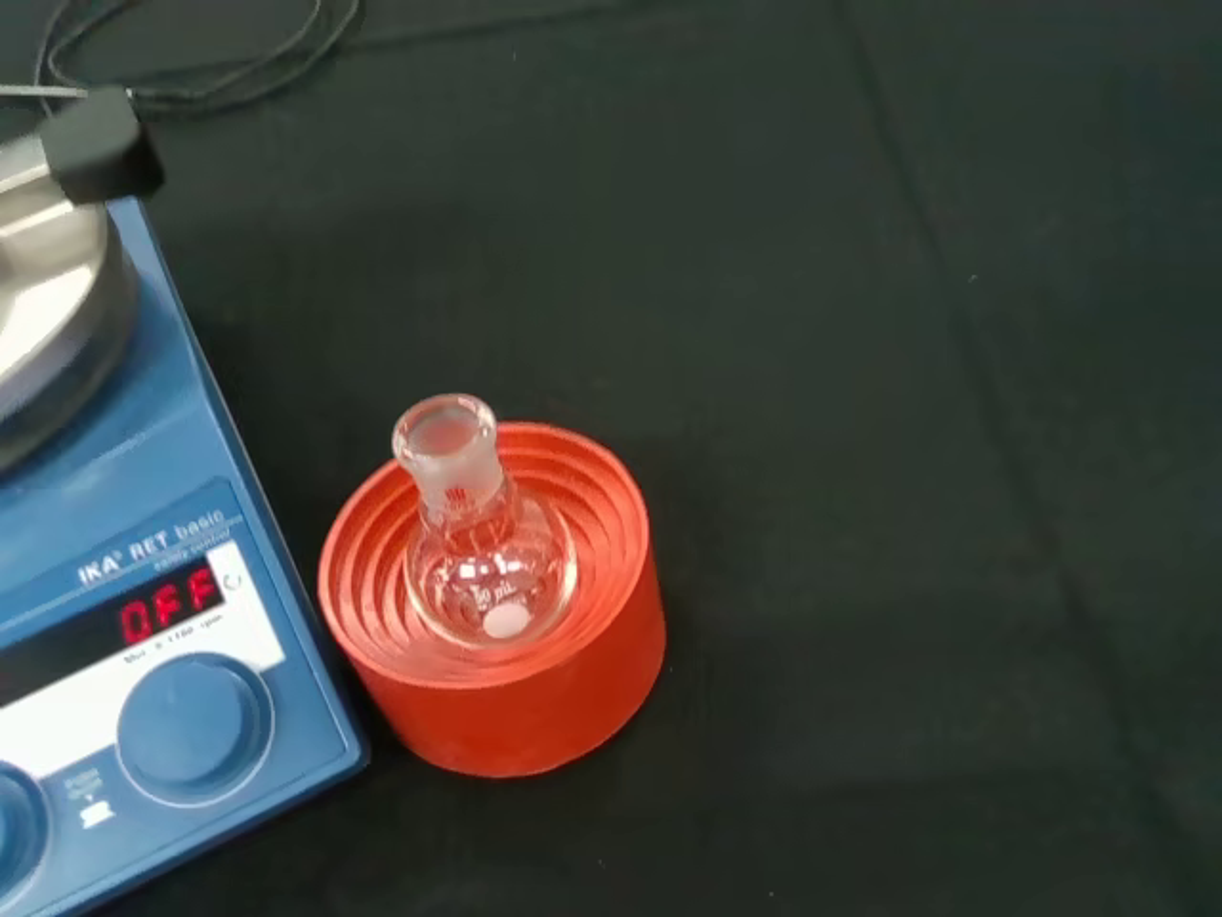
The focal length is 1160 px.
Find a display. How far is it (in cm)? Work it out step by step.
Location: (146, 612)
Opposite edges: (92, 609), (112, 652)
Apparent size = √((112 − 92)² + (652 − 609)²) = 47 px
Real size ≈ 1.4 cm
Depth = focal length × real size / apparent size = 1160 × 1.4 / 47 = 34.6 cm
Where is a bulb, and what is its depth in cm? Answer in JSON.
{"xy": [489, 564], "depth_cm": 31.9}
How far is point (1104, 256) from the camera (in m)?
0.439
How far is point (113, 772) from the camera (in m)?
0.313
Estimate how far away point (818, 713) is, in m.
0.340
